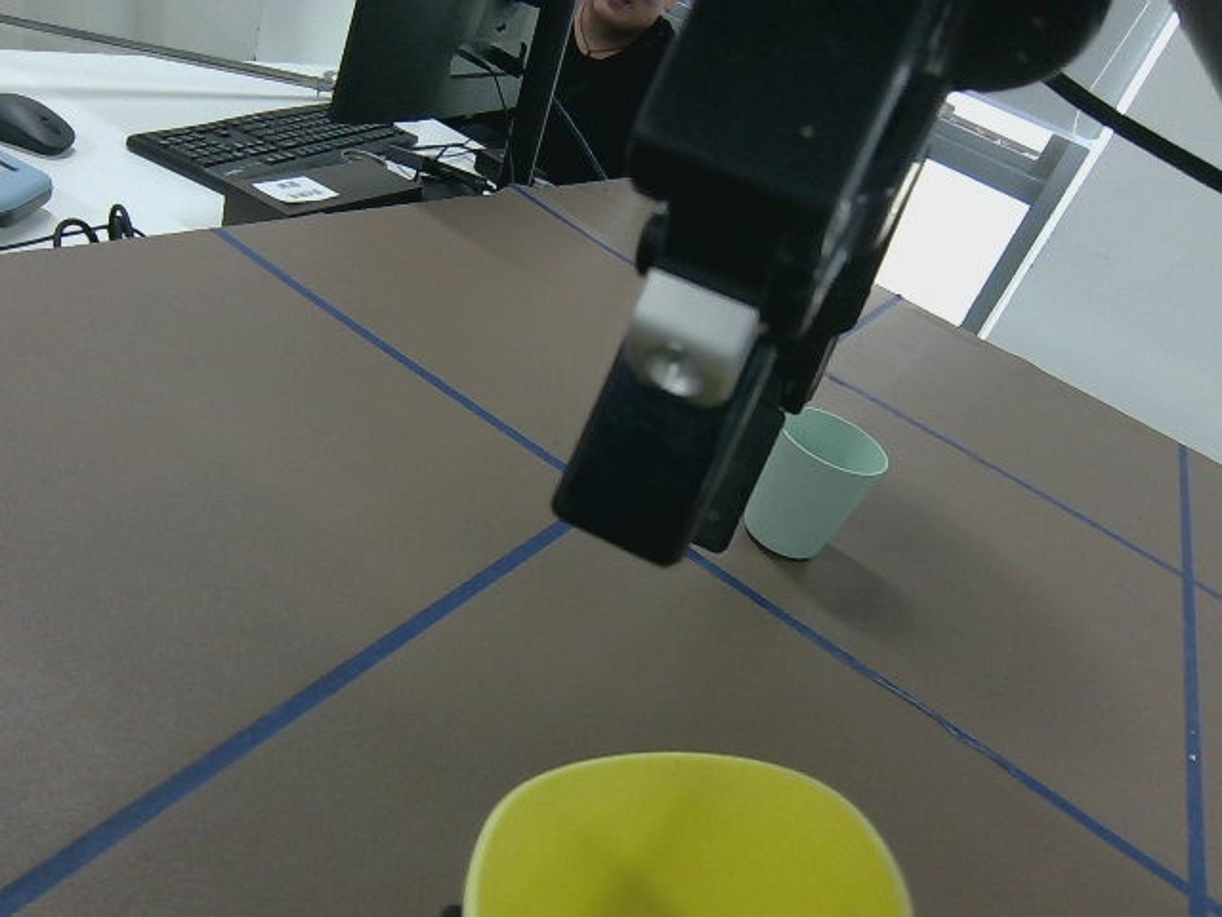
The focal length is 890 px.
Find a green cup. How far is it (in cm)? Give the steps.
Position in the image: (808, 514)
Edge pixels: (781, 555), (847, 422)
Size in the image = √((847 − 781)² + (555 − 422)²) = 148 px
Actual size ≈ 10.4 cm
Distance = focal length × actual size / size in the image = 890 × 10.4 / 148 = 62.5 cm
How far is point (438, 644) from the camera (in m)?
0.439
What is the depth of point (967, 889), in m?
0.427
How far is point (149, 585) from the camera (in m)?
0.410
